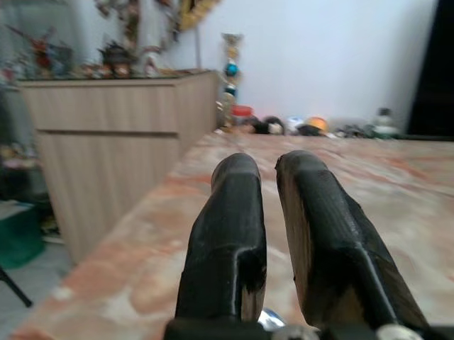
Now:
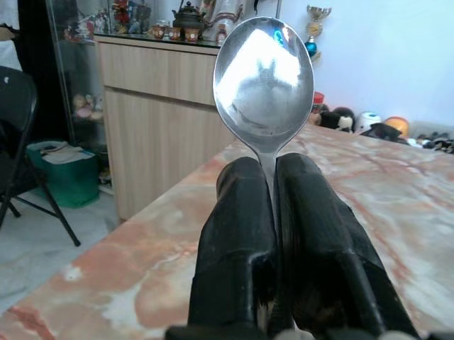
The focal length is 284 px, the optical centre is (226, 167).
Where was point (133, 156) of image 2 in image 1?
[79, 196]
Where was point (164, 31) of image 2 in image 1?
[92, 69]
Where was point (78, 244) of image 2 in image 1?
[29, 303]
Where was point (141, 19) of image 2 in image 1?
[63, 60]
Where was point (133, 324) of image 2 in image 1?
[133, 315]
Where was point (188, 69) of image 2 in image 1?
[124, 102]
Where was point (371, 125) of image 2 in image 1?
[296, 127]
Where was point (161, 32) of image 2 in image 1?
[90, 71]
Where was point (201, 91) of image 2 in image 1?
[140, 120]
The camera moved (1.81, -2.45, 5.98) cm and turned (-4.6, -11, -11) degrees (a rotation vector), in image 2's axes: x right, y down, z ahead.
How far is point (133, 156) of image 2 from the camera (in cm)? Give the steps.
Same point in image 1: (79, 196)
Lens distortion: small
Without the rotation = (79, 196) rotated by (4.6, 11, 11) degrees = (142, 150)
Disparity in x = 142 - 133 = 9 px, too small to triangulate
Depth by eye ≈ 111.9 cm
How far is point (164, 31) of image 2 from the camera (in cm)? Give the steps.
Same point in image 1: (92, 69)
Lens distortion: small
Without the rotation = (92, 69) rotated by (4.6, 11, 11) degrees = (172, 32)
Disparity in x = 172 - 164 = 8 px, too small to triangulate
Depth by eye ≈ 92.9 cm
